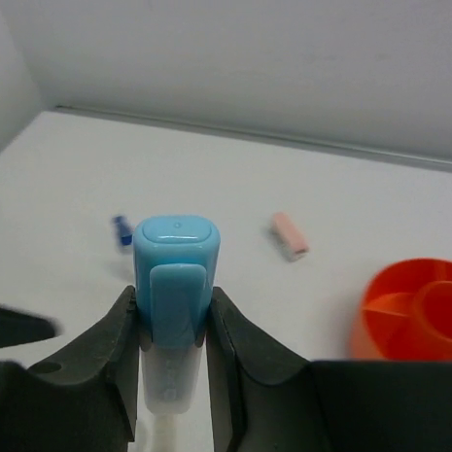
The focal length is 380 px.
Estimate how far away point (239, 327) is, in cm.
9.9
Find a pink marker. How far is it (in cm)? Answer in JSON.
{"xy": [292, 238], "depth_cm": 51.3}
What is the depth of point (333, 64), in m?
0.605
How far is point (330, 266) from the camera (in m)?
0.514
